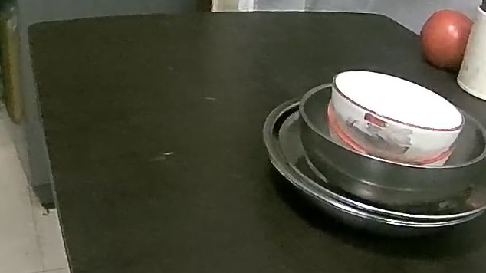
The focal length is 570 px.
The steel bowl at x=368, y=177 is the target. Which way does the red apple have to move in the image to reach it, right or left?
left
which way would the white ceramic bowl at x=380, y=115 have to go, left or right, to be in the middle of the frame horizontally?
left
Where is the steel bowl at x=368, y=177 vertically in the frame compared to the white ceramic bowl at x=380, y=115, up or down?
down
